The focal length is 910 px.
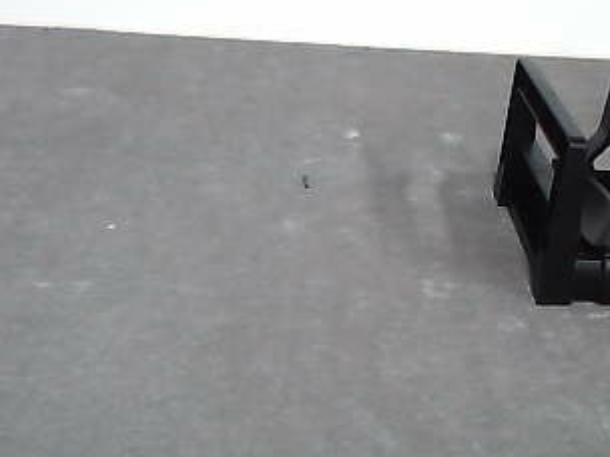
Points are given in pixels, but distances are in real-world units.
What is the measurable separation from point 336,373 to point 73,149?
0.255 meters

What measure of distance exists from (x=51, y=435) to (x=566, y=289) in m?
0.231

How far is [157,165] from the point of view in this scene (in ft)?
1.717

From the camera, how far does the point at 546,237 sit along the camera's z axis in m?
0.404

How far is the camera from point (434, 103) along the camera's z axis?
64.3 centimetres

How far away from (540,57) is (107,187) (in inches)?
16.33

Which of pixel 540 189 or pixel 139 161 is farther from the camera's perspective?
pixel 139 161

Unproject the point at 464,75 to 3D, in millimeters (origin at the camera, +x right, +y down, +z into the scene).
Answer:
(121, -115, 701)

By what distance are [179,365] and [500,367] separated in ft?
0.420

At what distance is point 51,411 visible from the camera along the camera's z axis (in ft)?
1.072

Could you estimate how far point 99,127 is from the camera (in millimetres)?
569

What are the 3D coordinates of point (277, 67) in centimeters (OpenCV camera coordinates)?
(-1.9, -11.8, 69.4)

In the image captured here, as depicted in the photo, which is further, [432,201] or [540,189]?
[432,201]

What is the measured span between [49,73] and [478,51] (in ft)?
1.107

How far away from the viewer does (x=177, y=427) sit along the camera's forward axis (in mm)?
321

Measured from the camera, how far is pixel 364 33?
75.6 centimetres

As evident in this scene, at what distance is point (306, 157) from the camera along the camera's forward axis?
54.7cm

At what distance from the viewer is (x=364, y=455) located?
0.310 m

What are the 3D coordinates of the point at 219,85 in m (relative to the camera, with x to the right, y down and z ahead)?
(-0.059, -0.099, 0.655)

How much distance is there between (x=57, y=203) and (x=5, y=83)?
19.2 centimetres

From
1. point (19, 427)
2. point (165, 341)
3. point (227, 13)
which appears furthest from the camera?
point (227, 13)

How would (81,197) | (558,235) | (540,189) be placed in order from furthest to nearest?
(81,197)
(540,189)
(558,235)
